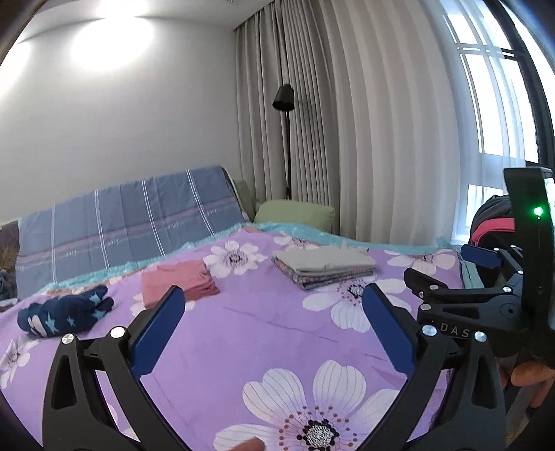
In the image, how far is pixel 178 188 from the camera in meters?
1.181

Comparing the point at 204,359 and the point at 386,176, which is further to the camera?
the point at 386,176

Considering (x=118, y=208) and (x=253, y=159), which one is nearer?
(x=118, y=208)

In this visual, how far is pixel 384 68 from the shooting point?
0.773m

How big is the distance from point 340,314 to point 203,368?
27.1cm

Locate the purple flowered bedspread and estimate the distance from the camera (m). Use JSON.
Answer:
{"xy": [263, 333], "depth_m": 0.360}

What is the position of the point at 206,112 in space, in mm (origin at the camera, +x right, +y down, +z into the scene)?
(-533, -871, 1422)

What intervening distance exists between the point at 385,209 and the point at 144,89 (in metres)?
1.697

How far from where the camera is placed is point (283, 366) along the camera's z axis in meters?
0.290

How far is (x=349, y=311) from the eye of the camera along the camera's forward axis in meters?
0.380

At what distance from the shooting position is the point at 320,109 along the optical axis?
3.499ft

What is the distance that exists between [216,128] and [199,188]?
1.959 feet

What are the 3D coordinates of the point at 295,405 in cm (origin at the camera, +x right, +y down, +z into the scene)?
(2.8, 25.0, 21.7)

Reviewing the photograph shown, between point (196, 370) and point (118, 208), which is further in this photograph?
point (118, 208)

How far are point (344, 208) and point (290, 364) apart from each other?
1014 millimetres

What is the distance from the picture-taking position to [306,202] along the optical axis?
1217 millimetres

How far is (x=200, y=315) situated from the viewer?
1.372 feet

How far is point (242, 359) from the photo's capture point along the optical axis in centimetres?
30.3
